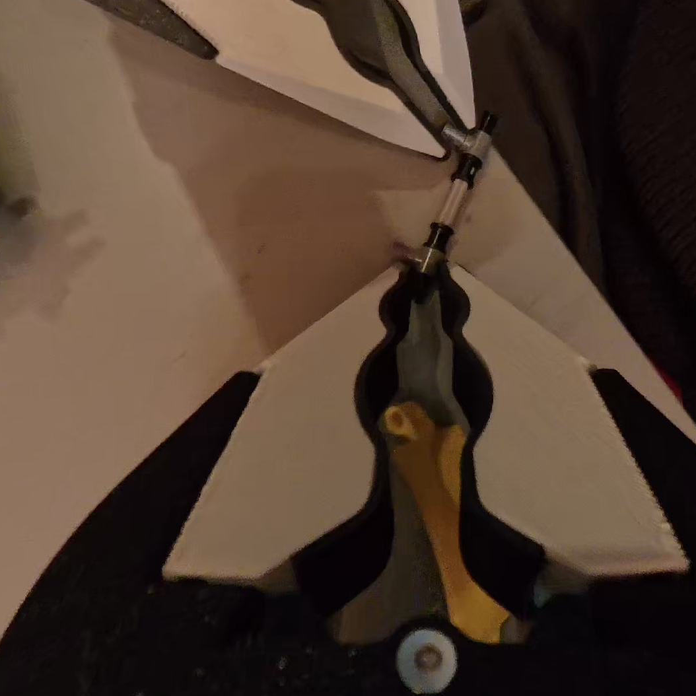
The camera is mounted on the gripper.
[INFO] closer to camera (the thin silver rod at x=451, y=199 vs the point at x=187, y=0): the point at x=187, y=0
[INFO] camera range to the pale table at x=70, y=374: 163 millimetres
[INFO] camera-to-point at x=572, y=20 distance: 242 millimetres
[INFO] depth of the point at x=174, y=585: 68 millimetres
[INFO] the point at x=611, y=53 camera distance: 231 millimetres
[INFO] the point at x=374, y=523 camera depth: 72 millimetres
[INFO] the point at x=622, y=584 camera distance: 60 millimetres
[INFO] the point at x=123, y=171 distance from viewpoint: 167 millimetres
